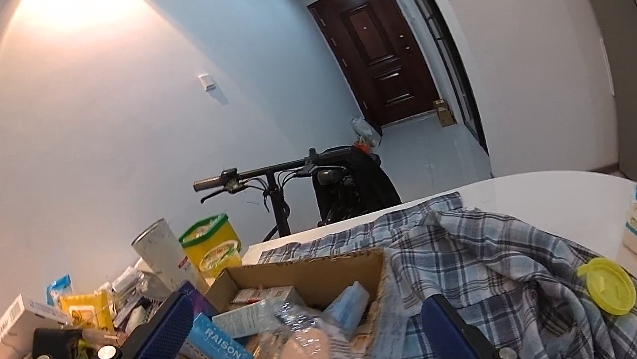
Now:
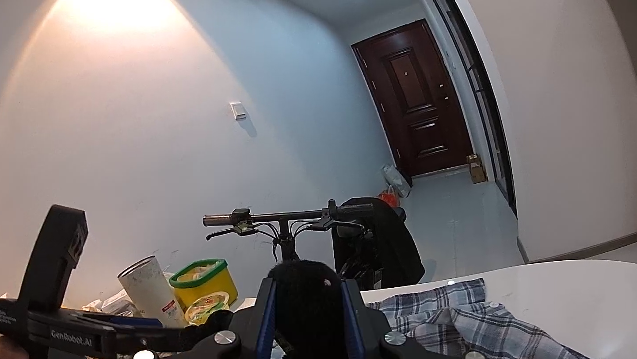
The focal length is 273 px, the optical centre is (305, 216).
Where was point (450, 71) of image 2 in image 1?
[409, 22]
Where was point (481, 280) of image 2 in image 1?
[457, 193]
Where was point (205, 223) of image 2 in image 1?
[196, 188]
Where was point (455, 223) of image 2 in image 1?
[428, 165]
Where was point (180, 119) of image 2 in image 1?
[154, 97]
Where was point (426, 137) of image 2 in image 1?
[391, 86]
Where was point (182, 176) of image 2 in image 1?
[164, 151]
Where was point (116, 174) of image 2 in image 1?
[102, 159]
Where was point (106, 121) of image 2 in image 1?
[85, 112]
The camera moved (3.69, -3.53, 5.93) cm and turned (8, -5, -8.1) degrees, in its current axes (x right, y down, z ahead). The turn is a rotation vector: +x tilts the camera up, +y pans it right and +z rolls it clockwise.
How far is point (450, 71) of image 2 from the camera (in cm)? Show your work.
Same point in image 1: (409, 22)
Lens distortion: too large to triangulate
Depth by eye ≈ 288.4 cm
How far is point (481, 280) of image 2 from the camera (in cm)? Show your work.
Same point in image 1: (457, 193)
Lens distortion: too large to triangulate
Depth by eye ≈ 31.0 cm
